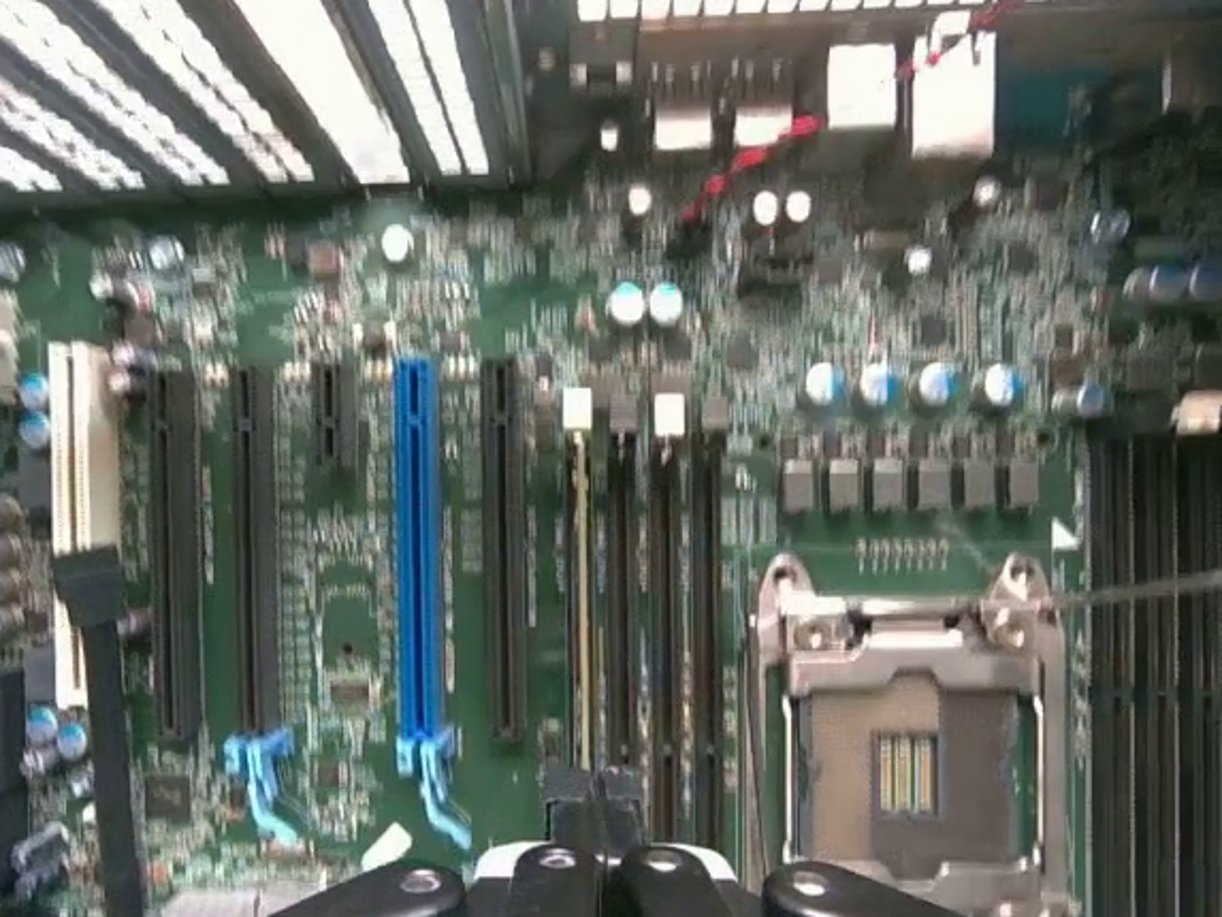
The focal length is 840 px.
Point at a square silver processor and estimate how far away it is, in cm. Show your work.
Pixel: (911, 709)
Edge pixels: (785, 748), (1065, 750)
Size in the image = sqrt((1065 - 785)^2 + (750 - 748)^2) = 280 px
Actual size: about 6.7 cm
Depth = focal length * actual size / size in the image = 840 * 6.7 / 280 = 20.1 cm
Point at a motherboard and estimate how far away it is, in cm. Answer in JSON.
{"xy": [480, 491], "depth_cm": 20.5}
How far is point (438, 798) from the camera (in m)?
0.194
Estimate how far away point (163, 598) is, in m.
0.202
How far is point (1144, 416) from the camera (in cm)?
18.2
